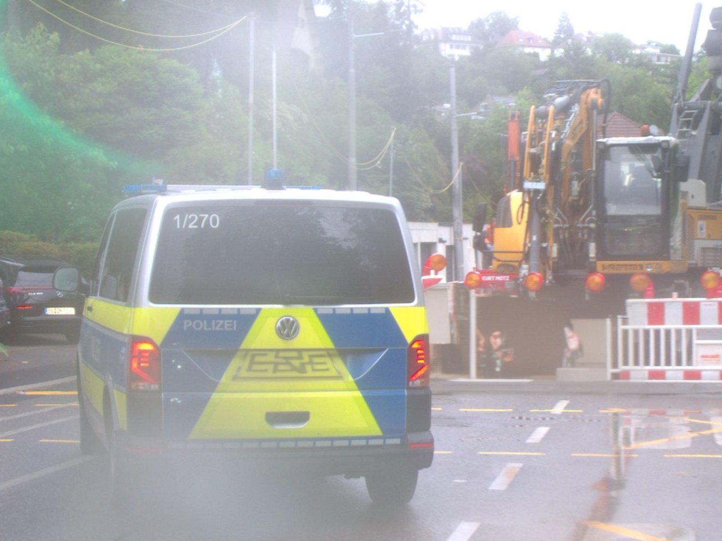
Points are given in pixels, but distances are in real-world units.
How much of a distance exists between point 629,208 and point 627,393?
5.27 metres

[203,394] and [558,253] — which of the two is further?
[558,253]

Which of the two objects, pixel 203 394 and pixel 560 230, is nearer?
pixel 203 394

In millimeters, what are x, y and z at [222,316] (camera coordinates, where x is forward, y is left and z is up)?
(10062, 751, -248)

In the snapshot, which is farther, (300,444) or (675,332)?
(675,332)

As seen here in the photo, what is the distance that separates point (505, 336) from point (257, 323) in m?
11.5

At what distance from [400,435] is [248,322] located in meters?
1.06

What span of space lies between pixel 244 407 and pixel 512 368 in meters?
11.6

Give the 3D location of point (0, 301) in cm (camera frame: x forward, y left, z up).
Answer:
(2870, 555, -48)

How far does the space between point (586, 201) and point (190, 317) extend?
55.1ft

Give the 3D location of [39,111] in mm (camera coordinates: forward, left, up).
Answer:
(24421, 4214, 2073)

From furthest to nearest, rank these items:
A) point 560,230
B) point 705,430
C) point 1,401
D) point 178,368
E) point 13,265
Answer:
point 13,265 → point 560,230 → point 1,401 → point 705,430 → point 178,368

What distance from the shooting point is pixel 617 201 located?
82.6ft

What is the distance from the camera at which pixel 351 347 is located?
33.3 feet

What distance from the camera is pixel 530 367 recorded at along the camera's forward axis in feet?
69.7

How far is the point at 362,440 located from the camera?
1021 cm

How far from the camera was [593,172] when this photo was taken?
85.8 feet

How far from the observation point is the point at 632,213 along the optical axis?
82.8 ft

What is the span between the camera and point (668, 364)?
24.8m

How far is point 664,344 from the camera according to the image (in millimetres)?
20317

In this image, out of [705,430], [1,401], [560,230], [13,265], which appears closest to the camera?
[705,430]

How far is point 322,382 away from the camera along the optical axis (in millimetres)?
10162

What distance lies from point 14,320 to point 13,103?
6.98 metres
